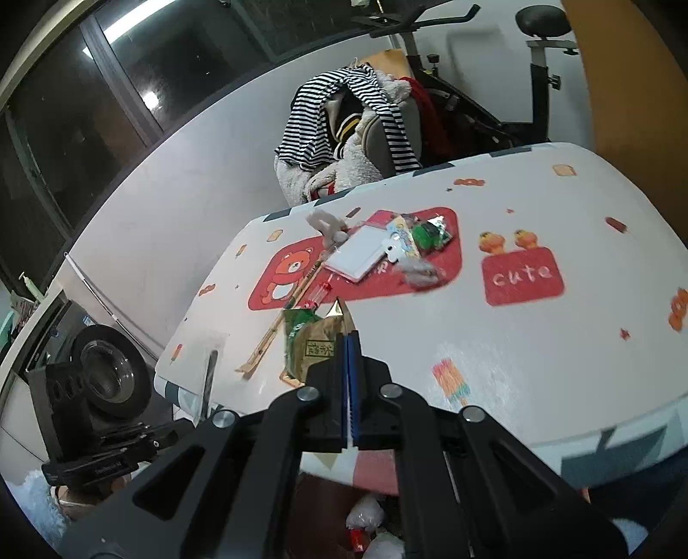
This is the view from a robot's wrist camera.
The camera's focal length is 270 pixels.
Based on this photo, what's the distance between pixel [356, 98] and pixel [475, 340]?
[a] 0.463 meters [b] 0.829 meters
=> [b]
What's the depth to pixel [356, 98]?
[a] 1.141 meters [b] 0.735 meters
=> [b]
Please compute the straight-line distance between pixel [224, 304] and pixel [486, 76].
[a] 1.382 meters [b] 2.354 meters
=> [a]
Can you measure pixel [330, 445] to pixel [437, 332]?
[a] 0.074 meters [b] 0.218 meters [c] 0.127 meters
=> [b]
